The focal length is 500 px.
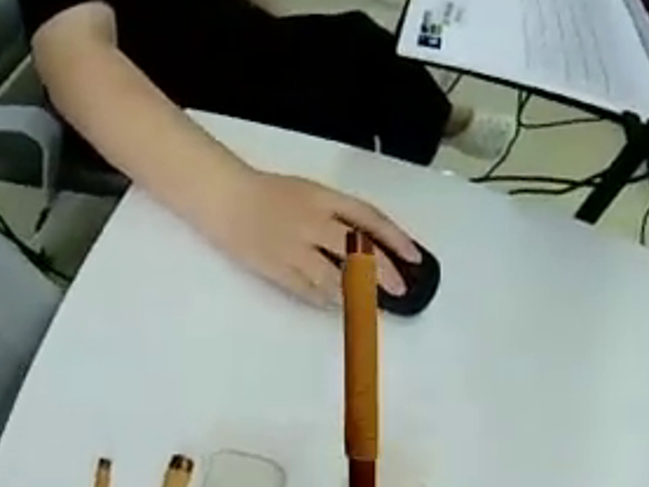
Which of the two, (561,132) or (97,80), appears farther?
(561,132)

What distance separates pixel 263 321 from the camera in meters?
0.355

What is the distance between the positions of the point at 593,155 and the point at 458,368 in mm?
1598

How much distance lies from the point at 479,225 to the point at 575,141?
149.9cm

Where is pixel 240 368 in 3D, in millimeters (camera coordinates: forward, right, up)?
(334, -59, -86)

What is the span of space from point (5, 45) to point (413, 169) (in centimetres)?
91.9

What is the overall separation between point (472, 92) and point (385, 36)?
1.114 meters

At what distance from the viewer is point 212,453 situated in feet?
0.985

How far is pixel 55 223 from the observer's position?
1.080m

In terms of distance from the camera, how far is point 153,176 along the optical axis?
15.43 inches

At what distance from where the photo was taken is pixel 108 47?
0.420 metres

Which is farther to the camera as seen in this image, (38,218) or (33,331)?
(38,218)

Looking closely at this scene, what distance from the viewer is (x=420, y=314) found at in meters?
0.363

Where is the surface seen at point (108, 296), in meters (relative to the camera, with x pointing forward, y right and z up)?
(0.361, -0.169, -0.037)

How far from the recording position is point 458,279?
0.381 metres

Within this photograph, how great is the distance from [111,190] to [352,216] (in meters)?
0.631

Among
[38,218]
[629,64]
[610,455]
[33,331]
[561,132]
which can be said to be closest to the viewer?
[610,455]

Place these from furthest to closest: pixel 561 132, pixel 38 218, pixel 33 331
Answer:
pixel 561 132
pixel 38 218
pixel 33 331

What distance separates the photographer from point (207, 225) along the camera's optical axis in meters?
0.377

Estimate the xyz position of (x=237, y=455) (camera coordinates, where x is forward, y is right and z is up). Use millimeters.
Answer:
(300, -58, -137)

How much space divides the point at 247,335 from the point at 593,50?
0.393 meters

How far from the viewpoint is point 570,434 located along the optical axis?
1.029ft
